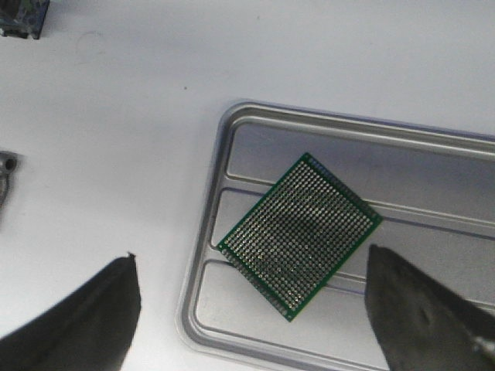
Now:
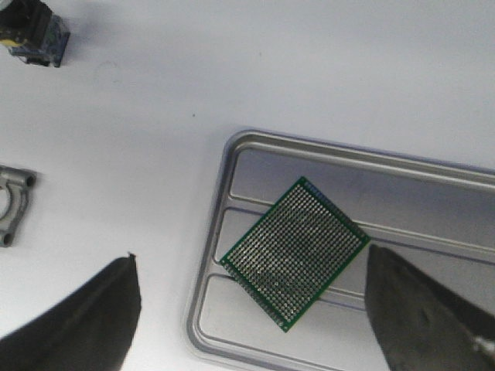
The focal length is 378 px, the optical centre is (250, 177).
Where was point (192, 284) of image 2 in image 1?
[188, 271]
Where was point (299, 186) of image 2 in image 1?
[303, 163]
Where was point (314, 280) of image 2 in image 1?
[320, 265]
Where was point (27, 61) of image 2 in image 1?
[4, 33]
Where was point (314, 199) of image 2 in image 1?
[319, 177]
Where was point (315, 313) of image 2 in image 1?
[322, 300]
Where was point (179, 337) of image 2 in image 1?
[174, 329]
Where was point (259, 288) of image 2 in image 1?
[260, 275]
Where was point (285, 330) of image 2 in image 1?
[289, 319]
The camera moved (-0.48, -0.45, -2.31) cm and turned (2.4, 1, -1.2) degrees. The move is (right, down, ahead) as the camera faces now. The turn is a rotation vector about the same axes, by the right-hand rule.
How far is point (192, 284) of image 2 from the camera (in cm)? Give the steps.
In image 1: (188, 271)
Lens distortion: small
Corrected for the turn = (188, 271) rotated by (-2.4, -1, 1.2) degrees = (178, 287)
Parallax in x = 178 - 192 = -14 px
Pixels from centre = 178 - 250 = -72 px
Depth = (focal length · move right - pixels from centre · move ahead) / parallax = (378 · (-0.48) - (-72) · (-2.31)) / (-14) = (-181.44 - 166.32) / (-14) = -347.76 / (-14) = 24.8 cm
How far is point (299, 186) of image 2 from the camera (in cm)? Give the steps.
In image 1: (303, 163)
Lens distortion: small
Corrected for the turn = (303, 163) rotated by (-2.4, -1, 1.2) degrees = (296, 180)
Parallax in y = 180 - 186 = -6 px, too small to triangulate
Depth by eye ≈ 25.1 cm
